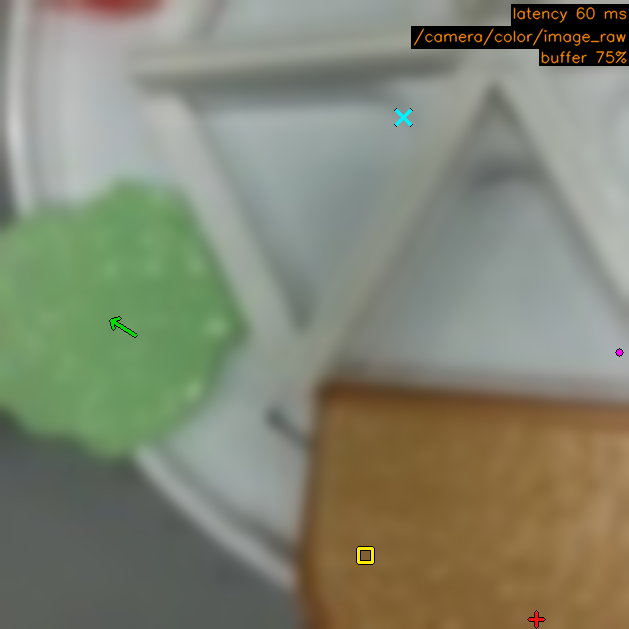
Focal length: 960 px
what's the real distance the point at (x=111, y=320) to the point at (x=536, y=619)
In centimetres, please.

about 12.6 cm

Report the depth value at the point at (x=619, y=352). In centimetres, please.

about 21.7 cm

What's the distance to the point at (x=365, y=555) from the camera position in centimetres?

about 21.4 cm

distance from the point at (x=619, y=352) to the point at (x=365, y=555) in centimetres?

about 7.2 cm

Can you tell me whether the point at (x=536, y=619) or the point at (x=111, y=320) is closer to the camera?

the point at (x=536, y=619)

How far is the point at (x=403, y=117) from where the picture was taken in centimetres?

about 23.3 cm

